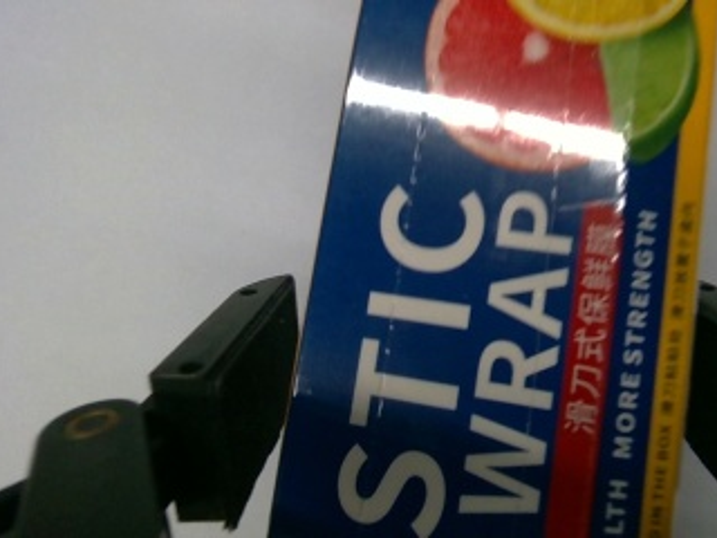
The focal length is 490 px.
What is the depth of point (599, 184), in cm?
6.5
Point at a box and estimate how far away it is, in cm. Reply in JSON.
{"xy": [487, 413], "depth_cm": 6.4}
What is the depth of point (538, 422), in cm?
6.3
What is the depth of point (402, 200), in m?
0.068
